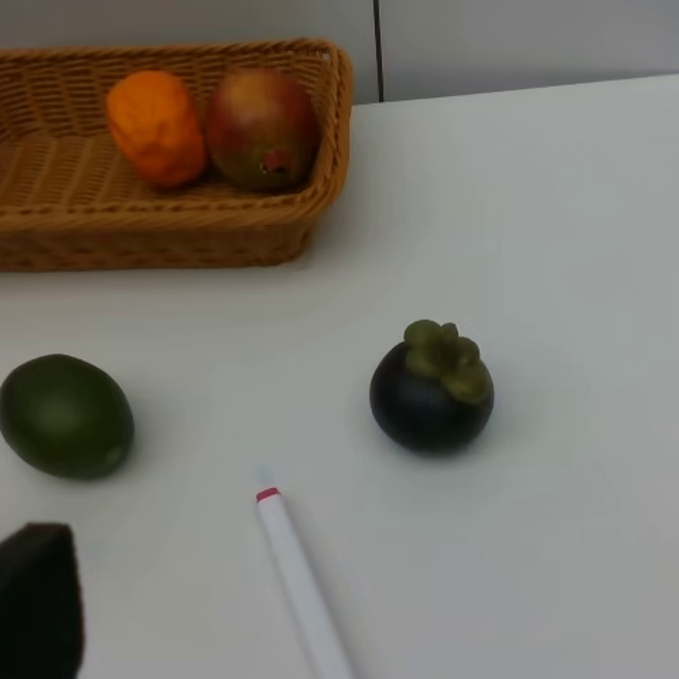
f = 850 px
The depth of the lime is 16.0 inches.
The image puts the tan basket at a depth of 19.8 inches.
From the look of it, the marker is 15.2 inches from the camera.
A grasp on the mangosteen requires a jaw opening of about 2.3 inches.
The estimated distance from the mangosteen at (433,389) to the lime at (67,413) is 6.8 inches.
